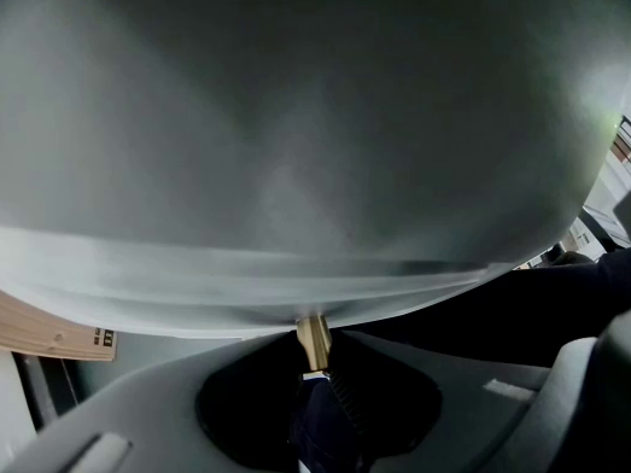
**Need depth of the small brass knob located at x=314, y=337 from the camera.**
9.4 cm.

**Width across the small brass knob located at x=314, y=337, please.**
1.6 cm.

